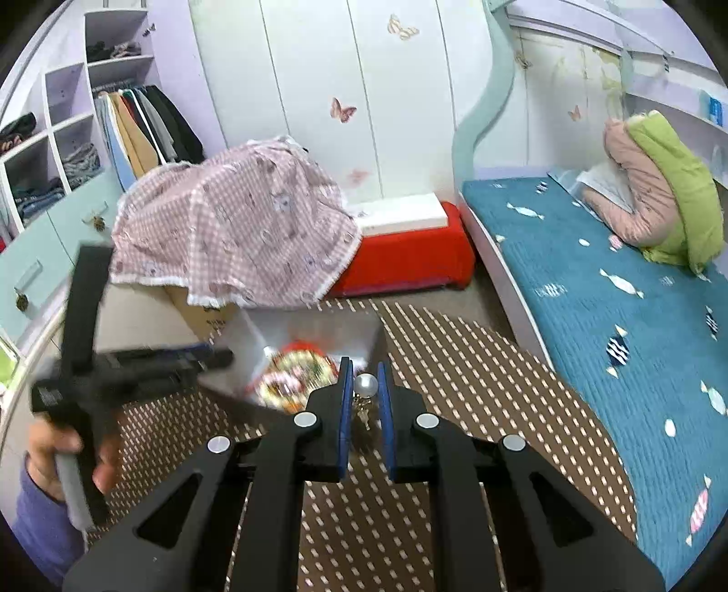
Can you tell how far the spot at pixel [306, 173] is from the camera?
104.2 centimetres
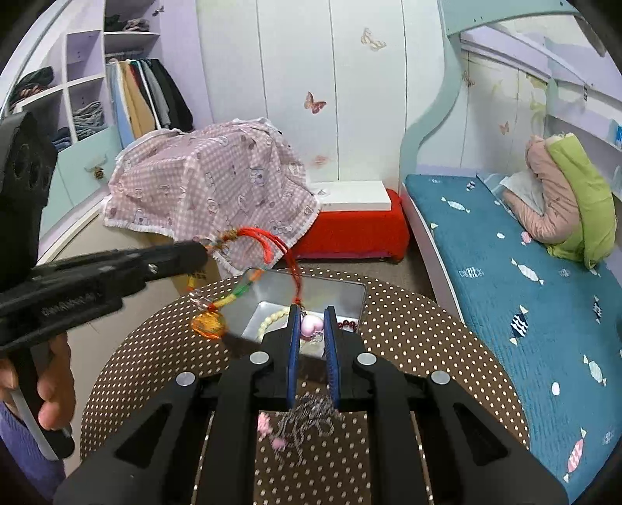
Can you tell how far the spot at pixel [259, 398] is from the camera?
6.4 centimetres
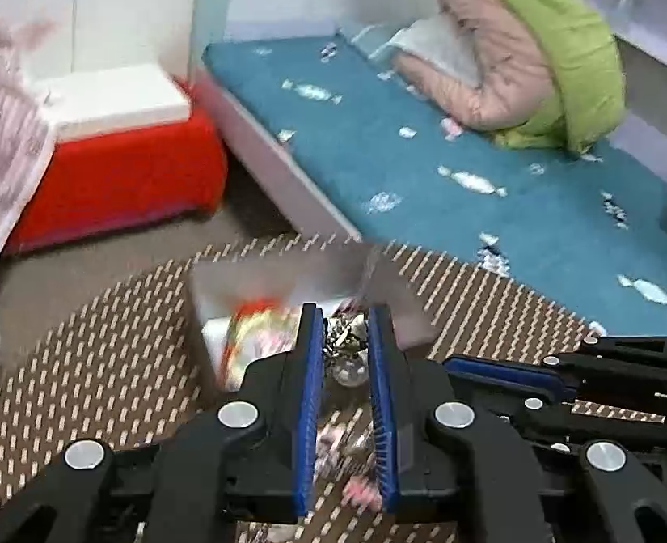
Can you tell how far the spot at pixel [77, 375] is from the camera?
30.4 centimetres
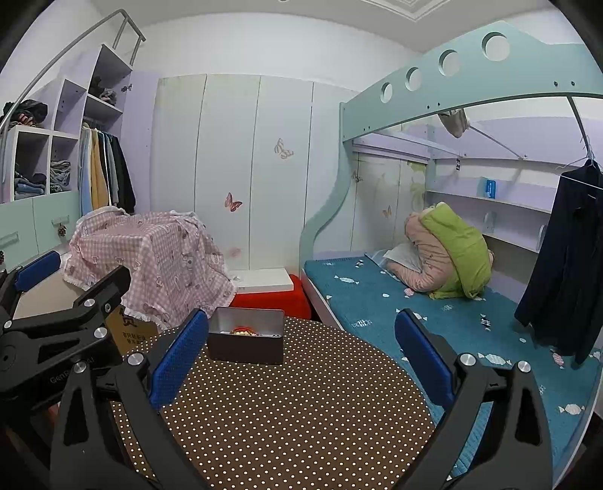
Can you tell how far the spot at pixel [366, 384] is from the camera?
33.7 centimetres
